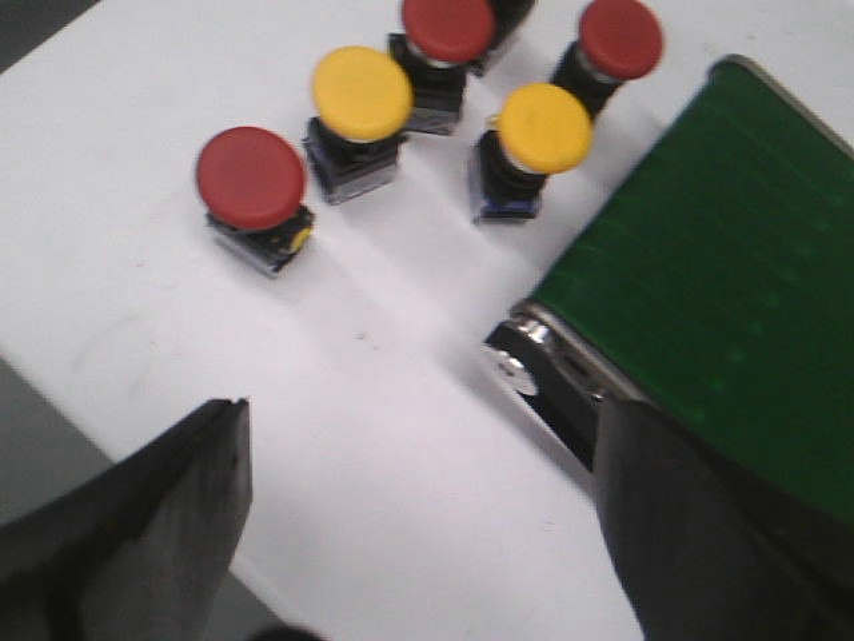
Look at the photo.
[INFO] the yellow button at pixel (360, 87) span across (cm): 4
